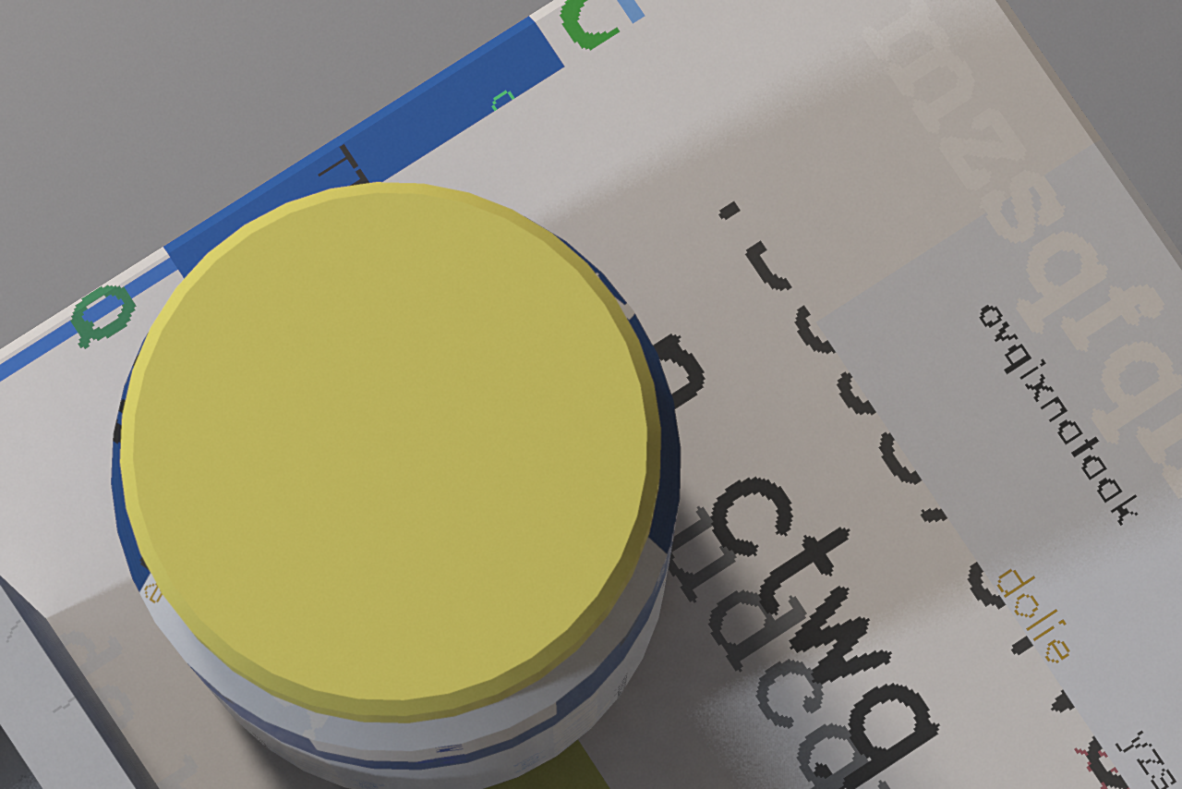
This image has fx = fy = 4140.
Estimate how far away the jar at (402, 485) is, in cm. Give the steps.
True span ≈ 8.2 cm
Edges: (111, 485), (680, 485)
Span in pixels = 680 − 111 = 569 px
Depth = focal length × true span / span in pixels = 4140 × 8.2 / 569 = 59.7 cm
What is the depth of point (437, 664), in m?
0.574
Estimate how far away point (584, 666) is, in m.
0.593
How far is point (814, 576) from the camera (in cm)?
69.0
